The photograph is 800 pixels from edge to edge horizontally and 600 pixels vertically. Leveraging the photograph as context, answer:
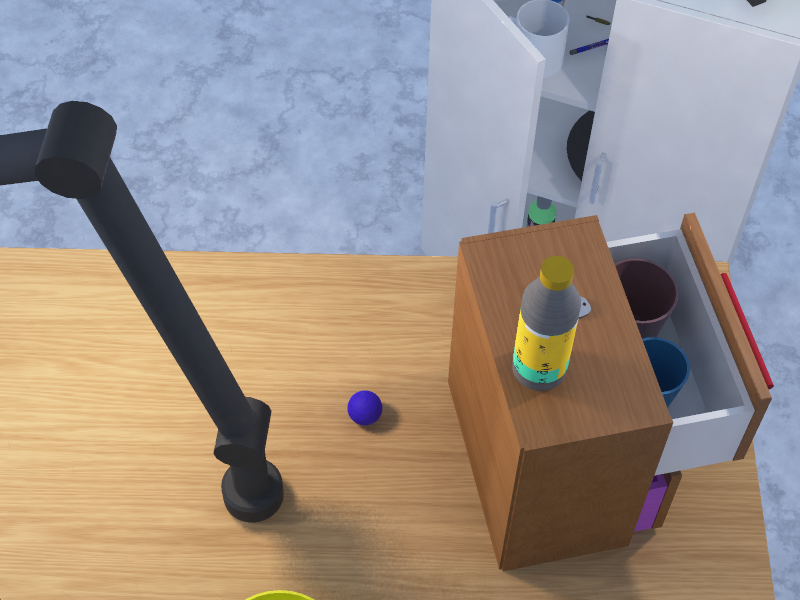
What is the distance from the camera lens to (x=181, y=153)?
9.959 feet

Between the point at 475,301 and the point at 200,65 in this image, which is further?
the point at 200,65

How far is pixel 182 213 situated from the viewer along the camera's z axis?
2946mm

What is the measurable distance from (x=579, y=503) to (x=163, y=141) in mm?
1795

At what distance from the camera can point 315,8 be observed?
328.1 centimetres

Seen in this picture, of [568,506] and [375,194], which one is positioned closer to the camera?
[568,506]

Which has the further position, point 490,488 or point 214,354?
point 490,488

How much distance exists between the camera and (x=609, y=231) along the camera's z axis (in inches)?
103.30

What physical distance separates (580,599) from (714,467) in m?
0.24

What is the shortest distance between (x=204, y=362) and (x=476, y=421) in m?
0.36

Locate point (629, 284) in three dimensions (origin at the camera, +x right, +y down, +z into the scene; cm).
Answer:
(26.0, -1.8, 158.8)

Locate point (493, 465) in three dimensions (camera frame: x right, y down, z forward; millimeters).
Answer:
(102, 181, 1536)

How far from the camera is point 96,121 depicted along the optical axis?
1138mm

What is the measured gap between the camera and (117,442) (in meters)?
1.70

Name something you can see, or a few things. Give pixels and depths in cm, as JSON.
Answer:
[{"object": "bottle", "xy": [547, 326], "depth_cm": 130.7}]

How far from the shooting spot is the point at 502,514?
1.53m

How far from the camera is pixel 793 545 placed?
8.354 feet

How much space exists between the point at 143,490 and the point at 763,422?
1.43 metres
